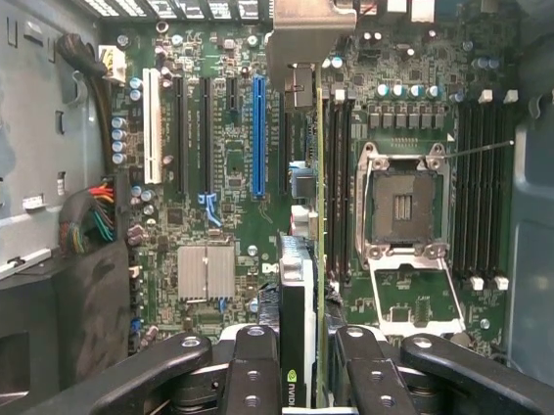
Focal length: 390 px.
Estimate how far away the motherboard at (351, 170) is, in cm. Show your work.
Physical size ~ 31.6 cm
Edges: (115, 162), (510, 177)
Size in the image = sqrt((510 - 115)**2 + (177 - 162)**2) = 395 px
Depth = focal length * physical size / size in the image = 390 * 31.6 / 395 = 31.2 cm
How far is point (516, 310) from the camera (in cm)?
31.0
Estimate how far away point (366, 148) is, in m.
0.307
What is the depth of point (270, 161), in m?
0.305
